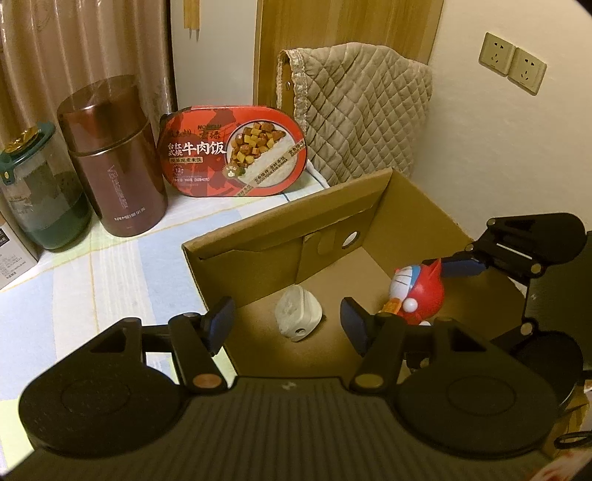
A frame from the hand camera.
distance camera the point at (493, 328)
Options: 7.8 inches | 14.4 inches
7.8 inches
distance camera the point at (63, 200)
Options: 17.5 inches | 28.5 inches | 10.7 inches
10.7 inches
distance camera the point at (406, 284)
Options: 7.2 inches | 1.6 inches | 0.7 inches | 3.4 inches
7.2 inches
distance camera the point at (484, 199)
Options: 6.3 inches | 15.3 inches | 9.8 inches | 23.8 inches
23.8 inches
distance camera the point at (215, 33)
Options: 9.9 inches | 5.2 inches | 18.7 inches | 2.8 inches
18.7 inches
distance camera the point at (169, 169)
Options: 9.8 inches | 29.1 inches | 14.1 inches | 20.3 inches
14.1 inches
